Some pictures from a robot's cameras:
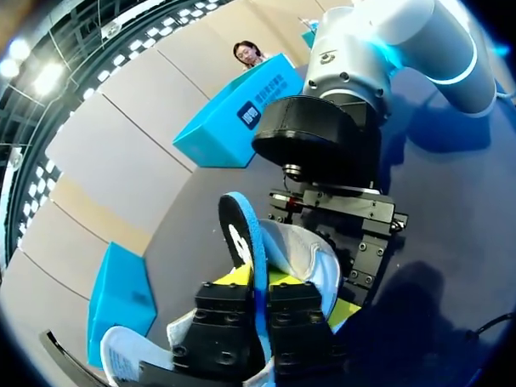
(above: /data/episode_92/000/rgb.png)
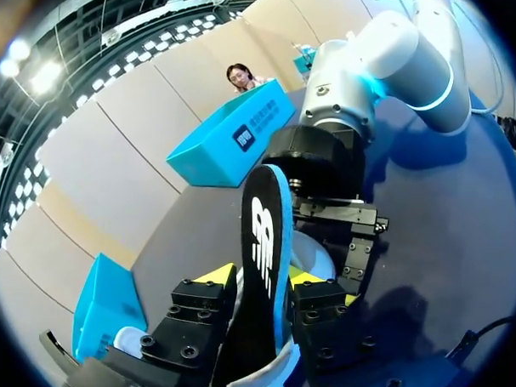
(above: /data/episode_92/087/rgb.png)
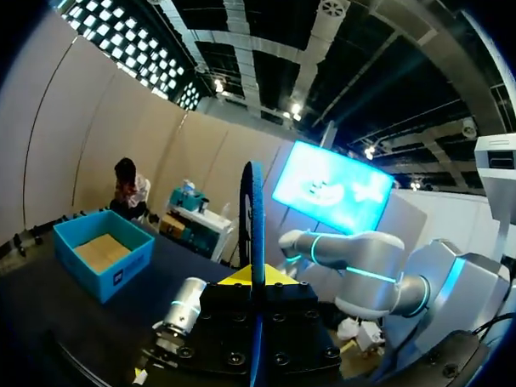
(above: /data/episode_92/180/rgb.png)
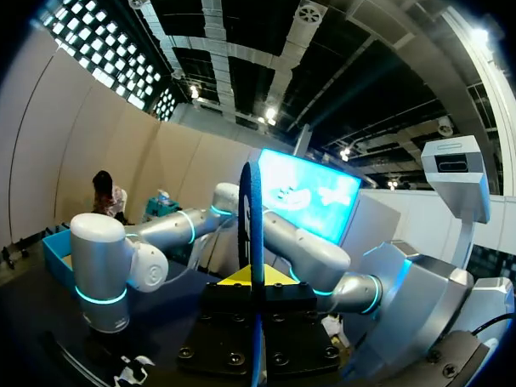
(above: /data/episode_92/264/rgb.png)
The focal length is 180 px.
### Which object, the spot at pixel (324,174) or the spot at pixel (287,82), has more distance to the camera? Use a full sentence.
As for the spot at pixel (324,174) and the spot at pixel (287,82), the farther away is the spot at pixel (287,82).

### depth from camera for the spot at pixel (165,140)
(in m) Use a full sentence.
In camera coordinates, the spot at pixel (165,140) has a depth of 2.460 m.

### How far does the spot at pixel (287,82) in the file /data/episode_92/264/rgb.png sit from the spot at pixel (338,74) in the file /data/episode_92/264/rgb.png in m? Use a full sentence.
The spot at pixel (338,74) in the file /data/episode_92/264/rgb.png and the spot at pixel (287,82) in the file /data/episode_92/264/rgb.png sit about 1.705 m from each other.

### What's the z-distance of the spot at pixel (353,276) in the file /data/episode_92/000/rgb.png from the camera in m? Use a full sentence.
The depth of the spot at pixel (353,276) in the file /data/episode_92/000/rgb.png is 0.103 m.

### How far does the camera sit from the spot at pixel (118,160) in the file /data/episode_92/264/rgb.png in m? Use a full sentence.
The distance from the camera to the spot at pixel (118,160) in the file /data/episode_92/264/rgb.png is 2.036 m.

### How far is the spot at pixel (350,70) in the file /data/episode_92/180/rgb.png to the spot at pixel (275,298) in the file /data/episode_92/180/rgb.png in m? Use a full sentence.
Measured in 3D, the distance from the spot at pixel (350,70) in the file /data/episode_92/180/rgb.png to the spot at pixel (275,298) in the file /data/episode_92/180/rgb.png is 5.796 m.

